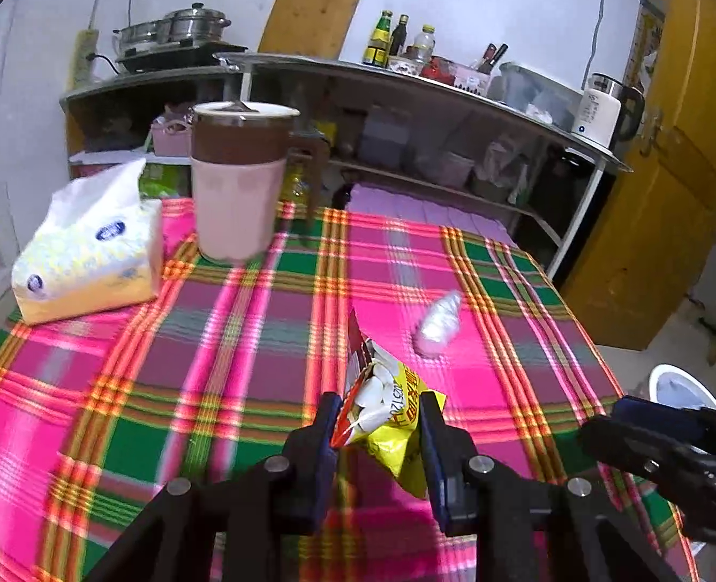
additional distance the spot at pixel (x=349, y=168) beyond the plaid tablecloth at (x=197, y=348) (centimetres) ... 96
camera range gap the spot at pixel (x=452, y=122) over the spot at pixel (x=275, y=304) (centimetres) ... 86
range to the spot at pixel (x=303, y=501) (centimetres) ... 7
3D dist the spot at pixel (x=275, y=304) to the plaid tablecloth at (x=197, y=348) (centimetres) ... 7
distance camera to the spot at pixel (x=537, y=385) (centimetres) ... 23
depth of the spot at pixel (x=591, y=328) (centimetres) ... 110
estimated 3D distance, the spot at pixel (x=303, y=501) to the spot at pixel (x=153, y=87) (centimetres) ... 121
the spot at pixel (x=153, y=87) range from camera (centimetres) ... 77
